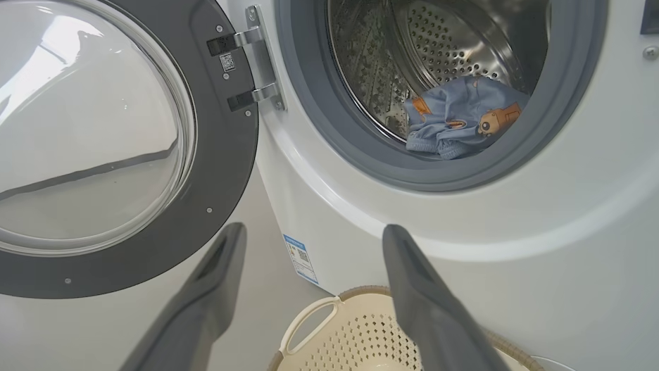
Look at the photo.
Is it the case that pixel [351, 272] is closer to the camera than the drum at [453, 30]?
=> yes
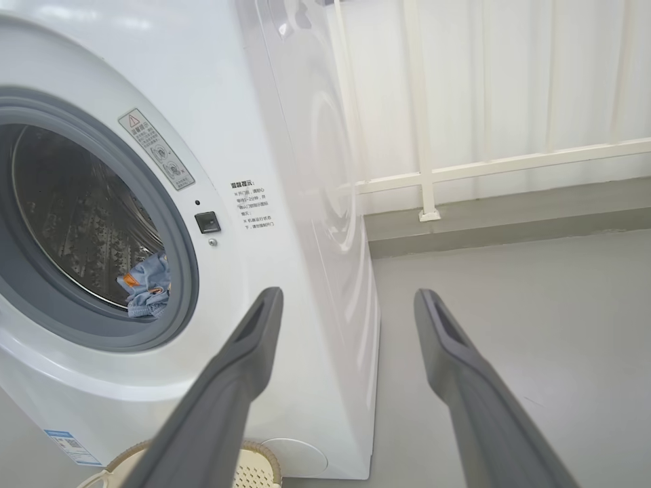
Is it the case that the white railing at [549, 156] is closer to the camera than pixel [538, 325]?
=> no
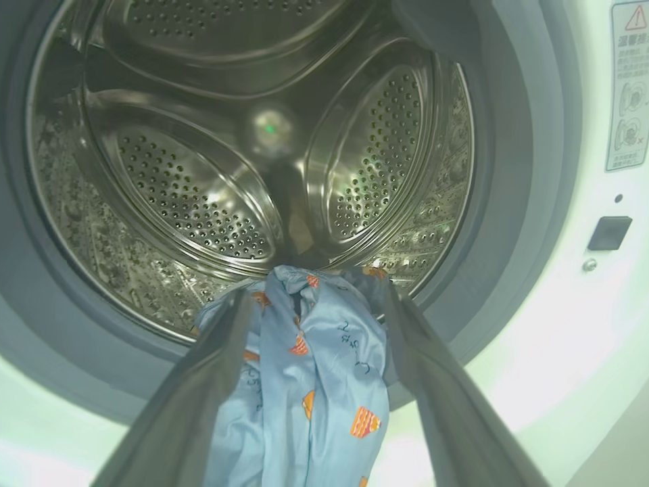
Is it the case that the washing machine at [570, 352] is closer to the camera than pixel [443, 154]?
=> yes
